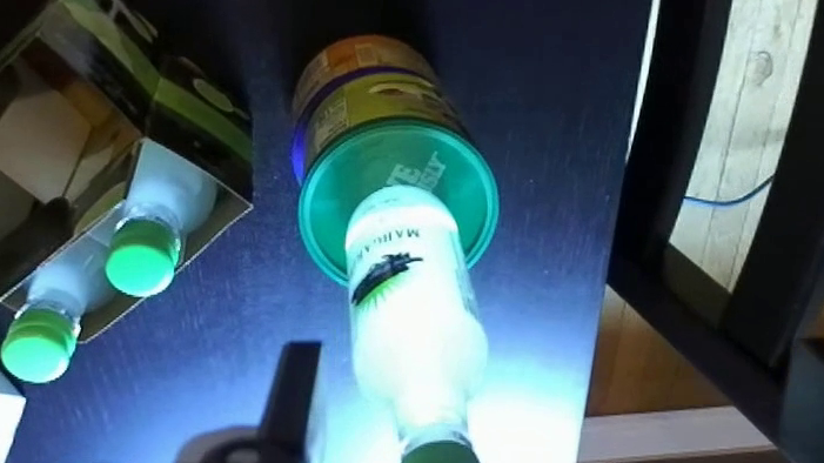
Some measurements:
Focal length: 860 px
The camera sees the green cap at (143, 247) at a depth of 32.3cm.
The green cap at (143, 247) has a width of 2.5cm.
